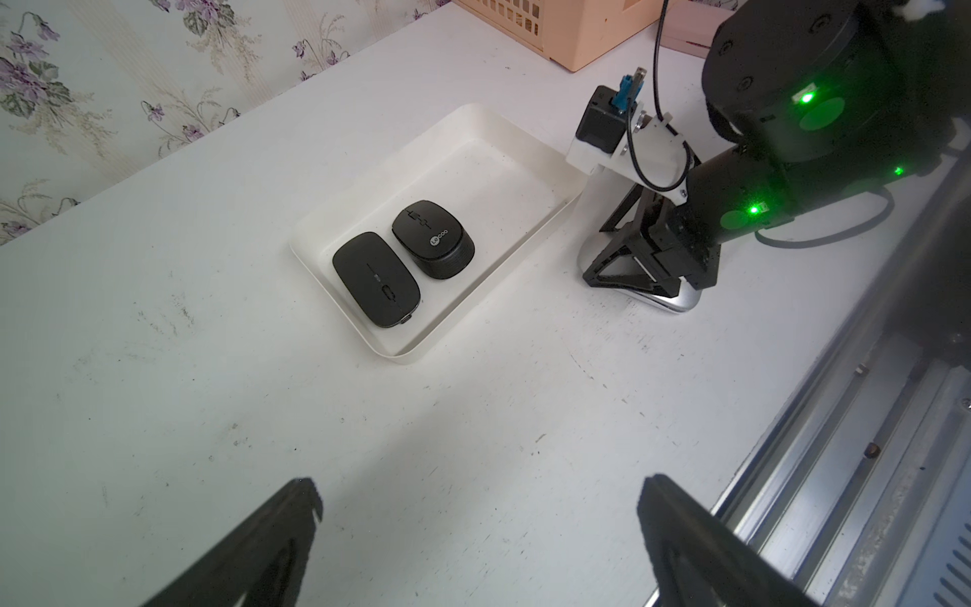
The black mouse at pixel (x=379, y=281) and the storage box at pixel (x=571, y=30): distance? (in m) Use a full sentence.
The distance of the black mouse at pixel (x=379, y=281) from the storage box at pixel (x=571, y=30) is about 0.406 metres.

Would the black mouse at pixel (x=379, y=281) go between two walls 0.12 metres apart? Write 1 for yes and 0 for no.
1

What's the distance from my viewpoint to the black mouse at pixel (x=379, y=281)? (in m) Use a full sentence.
The depth of the black mouse at pixel (x=379, y=281) is 0.332 metres.

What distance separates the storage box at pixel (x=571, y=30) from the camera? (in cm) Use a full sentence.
The depth of the storage box at pixel (x=571, y=30) is 45.2 centimetres.

